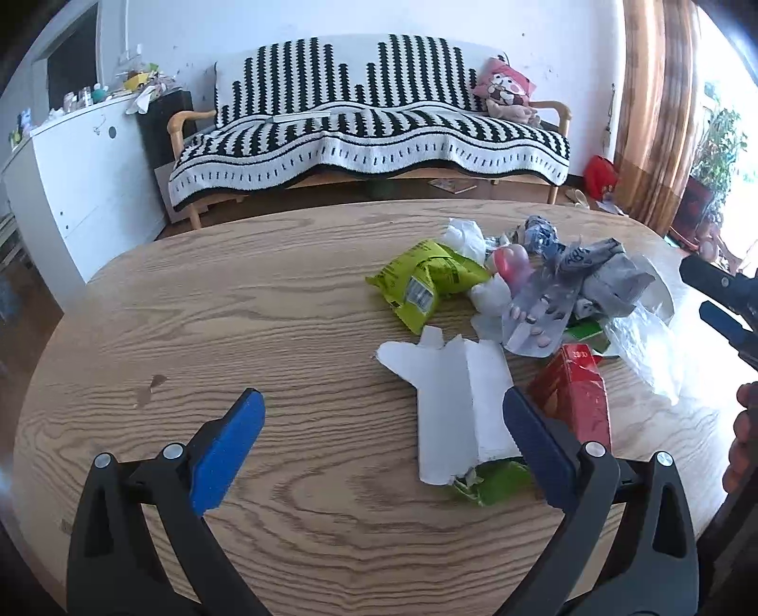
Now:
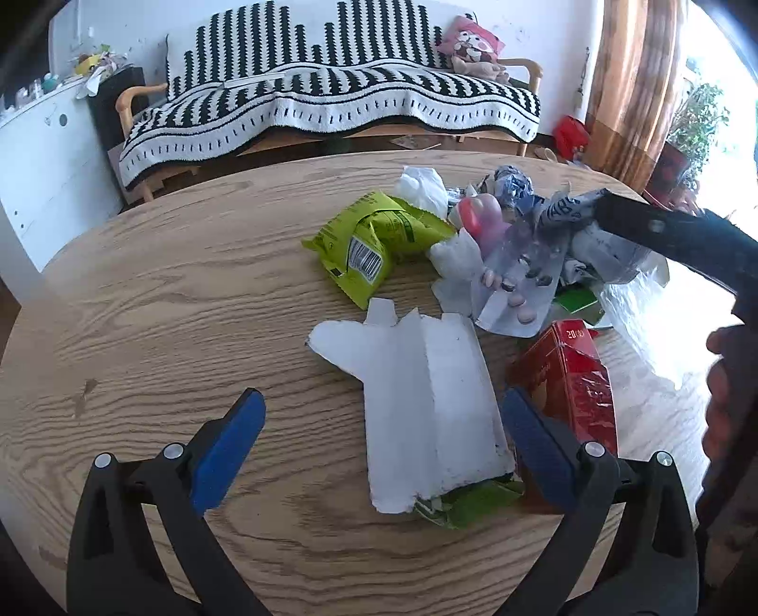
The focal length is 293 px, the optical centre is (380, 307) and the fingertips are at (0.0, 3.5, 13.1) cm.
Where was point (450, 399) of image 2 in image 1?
[485, 399]
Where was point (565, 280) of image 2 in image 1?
[577, 315]
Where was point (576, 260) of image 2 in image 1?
[585, 299]
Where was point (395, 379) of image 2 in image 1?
[443, 387]
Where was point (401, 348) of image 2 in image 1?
[447, 364]
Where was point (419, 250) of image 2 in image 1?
[462, 290]
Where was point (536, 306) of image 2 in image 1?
[552, 334]
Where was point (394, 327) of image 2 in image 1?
[442, 349]
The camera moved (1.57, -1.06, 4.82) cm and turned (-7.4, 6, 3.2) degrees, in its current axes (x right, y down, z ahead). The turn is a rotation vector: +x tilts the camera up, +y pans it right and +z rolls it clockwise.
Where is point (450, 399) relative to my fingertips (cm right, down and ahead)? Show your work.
Same point in image 1: (485, 399)
Lens distortion: too large to triangulate
Depth ≈ 12.9 cm
Right of the camera ≈ 3.2 cm
Down from the camera ≈ 4.3 cm
Offset = (right, down, depth) - fingertips = (3.2, 4.3, 12.9) - (0.0, 3.5, 13.1) = (3.2, 0.8, -0.2) cm
Would closing now pinch that exact spot? maybe
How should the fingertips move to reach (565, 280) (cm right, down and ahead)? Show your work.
Same point in image 1: (577, 315)
Lens distortion: too large to triangulate
Depth ≈ 15.2 cm
Right of the camera ≈ 11.3 cm
Down from the camera ≈ -1.7 cm
Offset = (right, down, depth) - fingertips = (11.3, -1.7, 15.2) - (0.0, 3.5, 13.1) = (11.3, -5.2, 2.1) cm
Would closing now pinch that exact spot? no
